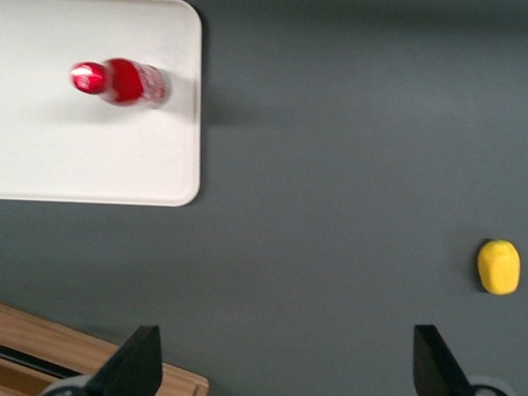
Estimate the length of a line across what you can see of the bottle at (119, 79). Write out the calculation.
Physical size ~ 4.7 cm
Endpoints: (119, 105), (120, 58)
Apparent size = sqrt((120 - 119)**2 + (105 - 58)**2) = 47 px
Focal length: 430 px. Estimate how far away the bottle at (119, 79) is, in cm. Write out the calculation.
Depth = focal length * physical size / apparent size = 430 * 4.7 / 47 = 43.0 cm
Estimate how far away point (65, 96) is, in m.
0.55
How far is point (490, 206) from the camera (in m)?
0.61
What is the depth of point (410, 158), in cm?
59.4
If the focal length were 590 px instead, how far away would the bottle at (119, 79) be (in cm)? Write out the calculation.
Depth = focal length * physical size / apparent size = 590 * 4.7 / 47 = 59.0 cm
